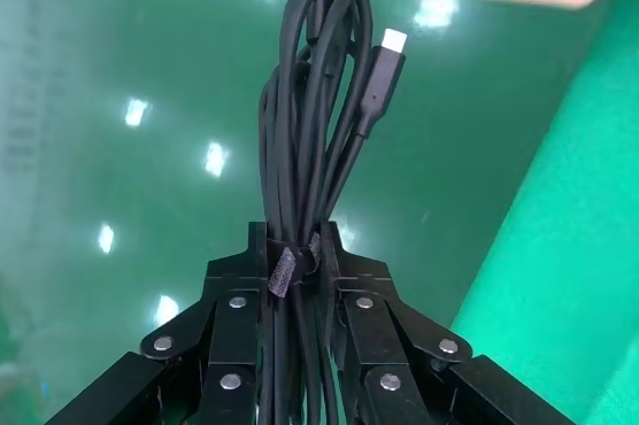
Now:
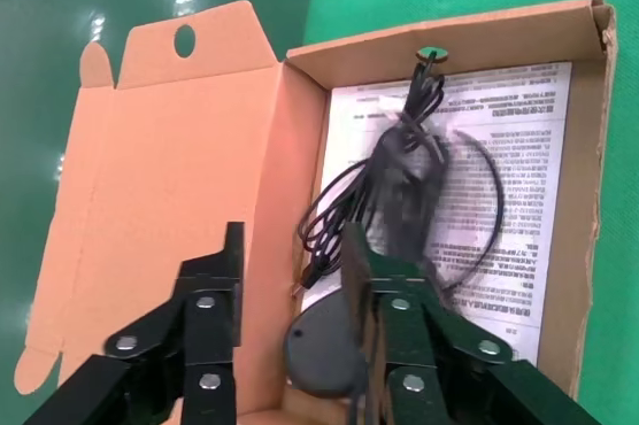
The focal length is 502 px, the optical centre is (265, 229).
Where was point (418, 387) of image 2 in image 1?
on the gripper
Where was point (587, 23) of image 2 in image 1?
out of view
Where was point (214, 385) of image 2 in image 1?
on the gripper
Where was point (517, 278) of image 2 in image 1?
out of view
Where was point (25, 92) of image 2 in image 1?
out of view
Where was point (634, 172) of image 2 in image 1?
out of view
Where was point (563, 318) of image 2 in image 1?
out of view
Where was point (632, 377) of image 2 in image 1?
out of view
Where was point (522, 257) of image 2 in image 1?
out of view
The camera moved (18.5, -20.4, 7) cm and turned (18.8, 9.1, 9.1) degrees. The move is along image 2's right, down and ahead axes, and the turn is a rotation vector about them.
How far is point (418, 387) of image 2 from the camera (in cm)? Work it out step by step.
In image 1: it moves with the camera, so can't triangulate
Depth by eye ≈ 9.2 cm
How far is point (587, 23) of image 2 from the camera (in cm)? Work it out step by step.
In image 1: out of view, so can't triangulate
Depth by eye ≈ 21.5 cm
